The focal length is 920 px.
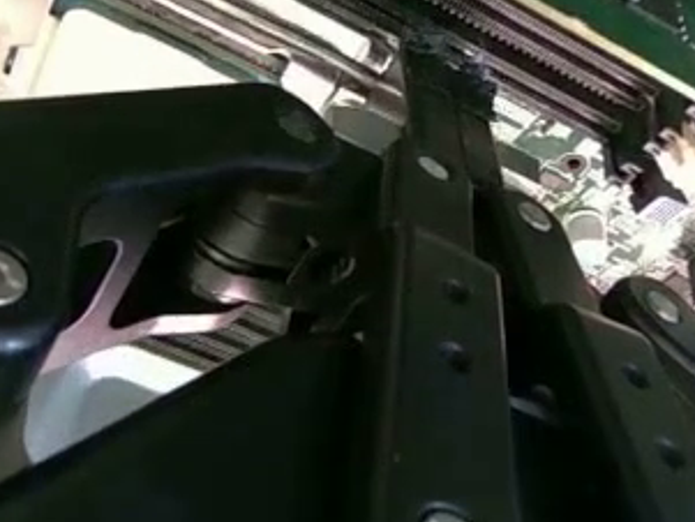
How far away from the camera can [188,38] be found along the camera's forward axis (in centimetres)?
15.9

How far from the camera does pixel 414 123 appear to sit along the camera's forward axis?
0.434 feet

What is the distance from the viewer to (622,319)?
4.57 inches

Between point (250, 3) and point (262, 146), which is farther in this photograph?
point (250, 3)

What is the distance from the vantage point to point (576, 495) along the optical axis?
84 millimetres

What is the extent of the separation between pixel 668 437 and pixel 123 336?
58 mm

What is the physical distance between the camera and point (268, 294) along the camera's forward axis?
11.5 cm

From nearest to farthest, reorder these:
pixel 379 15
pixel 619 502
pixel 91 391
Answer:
pixel 619 502 < pixel 379 15 < pixel 91 391

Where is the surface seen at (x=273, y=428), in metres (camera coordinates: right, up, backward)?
(-0.006, -0.013, -0.076)

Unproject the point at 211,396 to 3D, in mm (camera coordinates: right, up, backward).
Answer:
(-11, -11, -76)

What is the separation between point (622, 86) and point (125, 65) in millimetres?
88

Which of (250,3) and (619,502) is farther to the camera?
(250,3)

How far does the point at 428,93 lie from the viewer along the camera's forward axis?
14.2cm

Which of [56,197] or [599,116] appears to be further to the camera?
[599,116]

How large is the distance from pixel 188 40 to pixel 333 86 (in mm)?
27

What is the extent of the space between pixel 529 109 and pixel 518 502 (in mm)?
110

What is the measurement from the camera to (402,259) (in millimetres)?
93

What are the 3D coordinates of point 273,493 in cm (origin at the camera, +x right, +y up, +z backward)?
(-0.6, -1.7, -7.1)

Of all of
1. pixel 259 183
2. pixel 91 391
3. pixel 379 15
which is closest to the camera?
pixel 259 183

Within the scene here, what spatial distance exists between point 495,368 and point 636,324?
3.7 centimetres

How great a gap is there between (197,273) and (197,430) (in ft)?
0.136

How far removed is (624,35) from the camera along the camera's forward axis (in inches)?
4.63

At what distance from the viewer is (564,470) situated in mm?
87
